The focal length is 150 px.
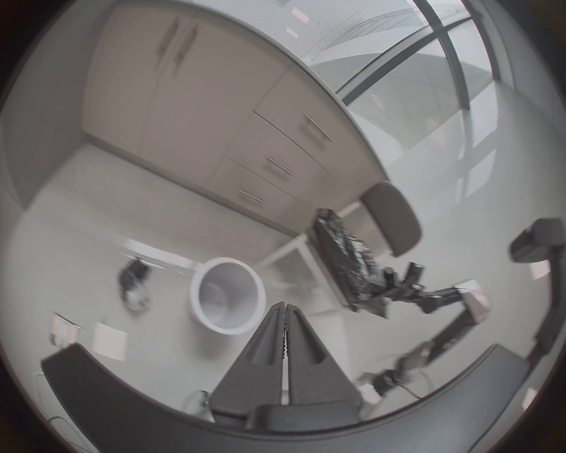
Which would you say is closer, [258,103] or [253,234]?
[258,103]

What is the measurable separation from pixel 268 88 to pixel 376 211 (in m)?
0.717

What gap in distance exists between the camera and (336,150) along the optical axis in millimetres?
600

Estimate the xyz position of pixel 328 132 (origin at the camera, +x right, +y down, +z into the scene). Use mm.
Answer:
(181, -372, 535)

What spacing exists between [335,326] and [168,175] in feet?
4.870

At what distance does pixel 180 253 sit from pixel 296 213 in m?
0.659

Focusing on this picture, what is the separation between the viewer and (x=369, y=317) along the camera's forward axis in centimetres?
96.9

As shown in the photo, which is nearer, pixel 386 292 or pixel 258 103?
pixel 386 292

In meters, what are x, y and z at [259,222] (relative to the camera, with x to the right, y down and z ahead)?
(-0.161, -0.025, 1.028)

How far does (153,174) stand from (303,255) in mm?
872

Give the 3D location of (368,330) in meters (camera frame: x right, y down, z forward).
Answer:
(0.651, 0.799, 0.929)

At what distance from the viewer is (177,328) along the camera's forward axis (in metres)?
0.429

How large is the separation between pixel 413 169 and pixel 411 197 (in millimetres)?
281

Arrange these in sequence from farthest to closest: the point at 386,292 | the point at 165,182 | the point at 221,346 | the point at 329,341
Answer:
the point at 329,341, the point at 165,182, the point at 221,346, the point at 386,292

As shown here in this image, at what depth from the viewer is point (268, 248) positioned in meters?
0.967

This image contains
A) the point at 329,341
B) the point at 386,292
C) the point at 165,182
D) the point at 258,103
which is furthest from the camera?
the point at 329,341

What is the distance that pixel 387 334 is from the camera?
815mm

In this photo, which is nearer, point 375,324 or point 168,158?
point 168,158

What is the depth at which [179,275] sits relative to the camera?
537 mm

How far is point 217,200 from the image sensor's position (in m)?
0.861

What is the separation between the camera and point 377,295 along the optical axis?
371 millimetres

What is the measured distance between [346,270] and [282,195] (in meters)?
0.506

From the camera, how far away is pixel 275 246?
1.014m
